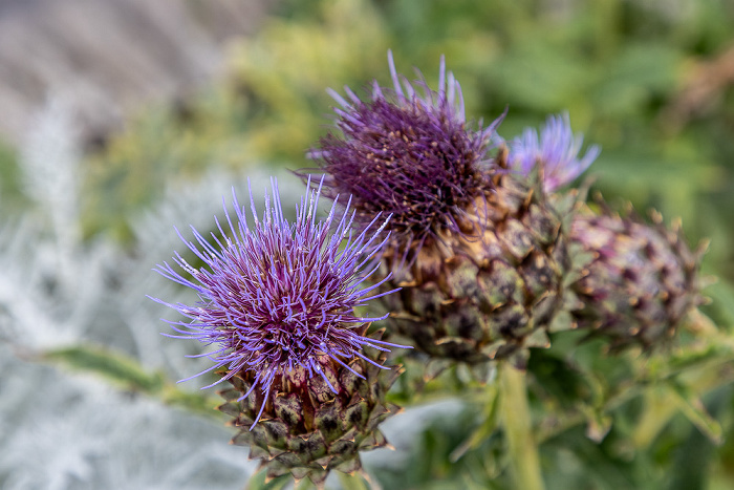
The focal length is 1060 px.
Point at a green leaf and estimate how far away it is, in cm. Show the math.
Pixel: (130, 376)
Edge pixels: (46, 350), (218, 413)
Apparent size = √((218 - 46)² + (413 - 350)²) = 183 px
True size ≈ 4.6 cm
Depth = focal length × true size / apparent size = 1060 × 4.6 / 183 = 26.6 cm
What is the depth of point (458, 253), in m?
0.231
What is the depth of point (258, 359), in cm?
20.7
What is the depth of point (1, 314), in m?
0.358
